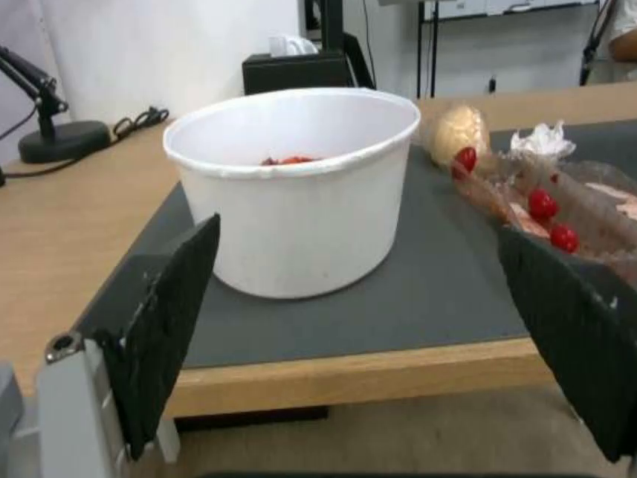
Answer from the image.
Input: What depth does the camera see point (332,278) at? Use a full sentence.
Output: The distance between the lens and point (332,278) is 29.0 centimetres.
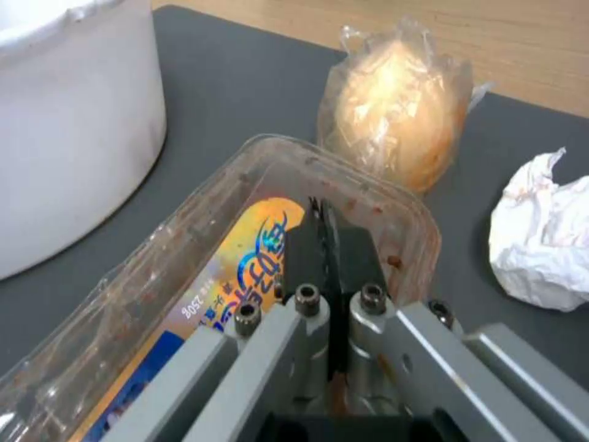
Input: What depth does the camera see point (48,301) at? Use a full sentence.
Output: The distance between the lens and point (48,301) is 16.0 centimetres.
